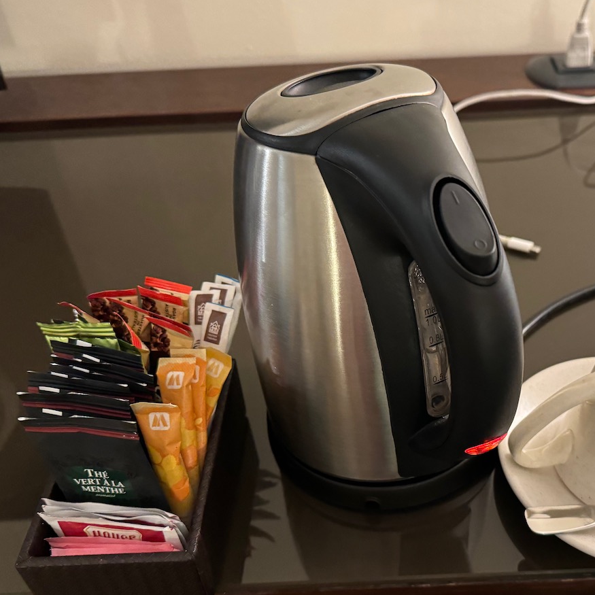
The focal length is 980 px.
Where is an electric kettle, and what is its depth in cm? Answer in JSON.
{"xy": [372, 288], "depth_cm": 43.7}
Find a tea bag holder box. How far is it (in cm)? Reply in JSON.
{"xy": [151, 568], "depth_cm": 45.3}
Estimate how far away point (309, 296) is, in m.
0.448
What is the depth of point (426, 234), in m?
0.406
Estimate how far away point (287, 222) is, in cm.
43.8
